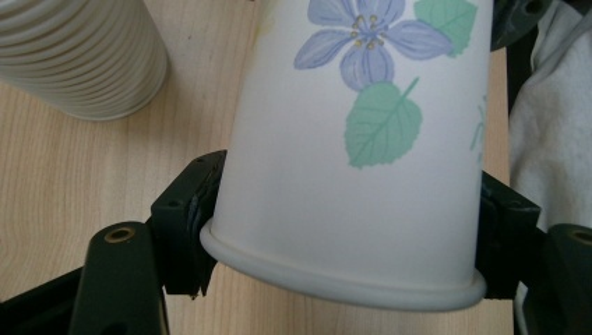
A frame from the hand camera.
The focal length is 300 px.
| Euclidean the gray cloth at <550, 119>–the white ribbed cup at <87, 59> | 26 centimetres. |
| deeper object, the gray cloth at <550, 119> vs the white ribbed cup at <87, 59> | The gray cloth. |
